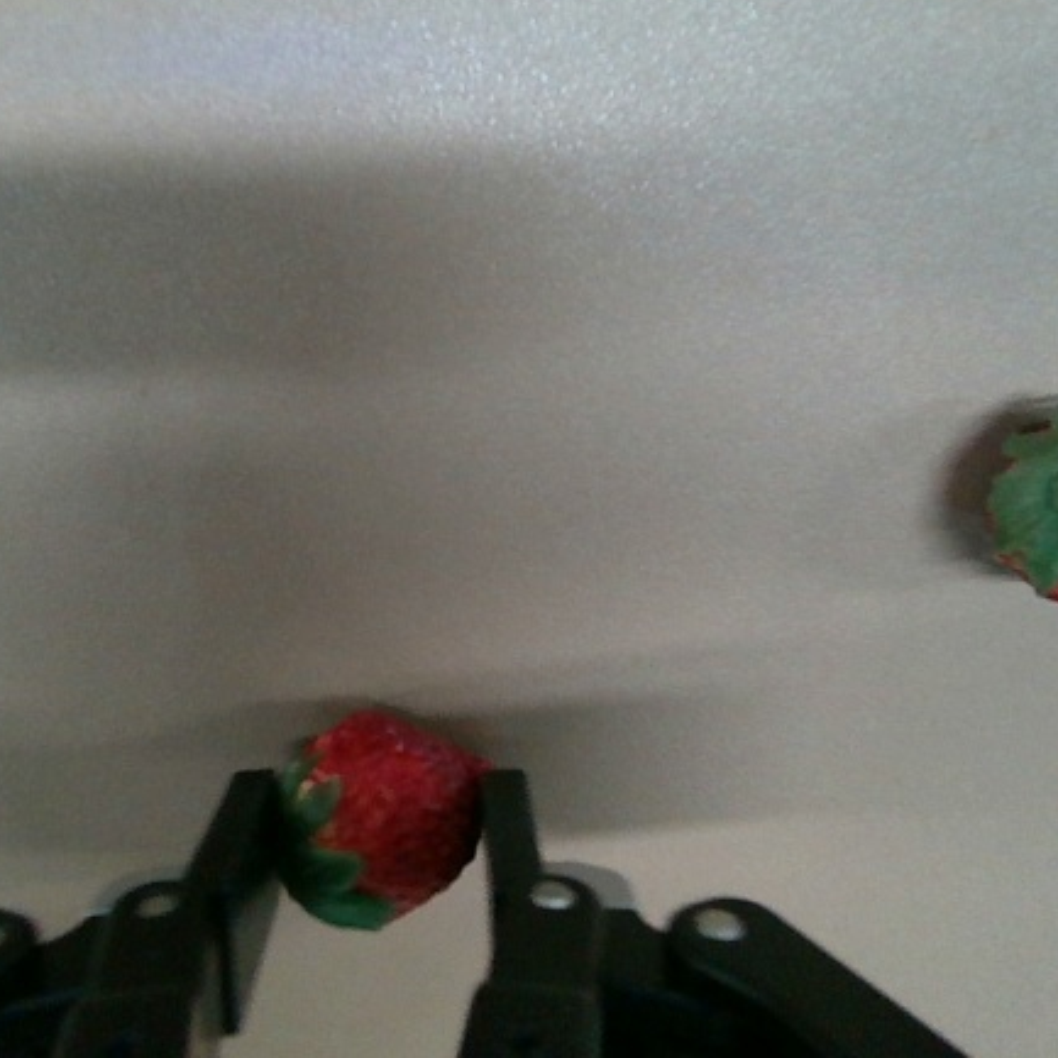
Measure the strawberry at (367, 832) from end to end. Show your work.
True size: about 3.1 cm
Edges: (323, 919), (421, 728)
Apparent size = sqrt((421 - 323)^2 + (919 - 728)^2) = 215 px
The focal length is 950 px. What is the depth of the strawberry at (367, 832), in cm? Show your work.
Depth = focal length * true size / apparent size = 950 * 3.1 / 215 = 13.7 cm
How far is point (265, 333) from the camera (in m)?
0.136
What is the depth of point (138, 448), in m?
0.141
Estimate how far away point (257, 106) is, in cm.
12.7
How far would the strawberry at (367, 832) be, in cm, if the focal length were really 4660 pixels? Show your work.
Depth = focal length * true size / apparent size = 4660 * 3.1 / 215 = 67.2 cm
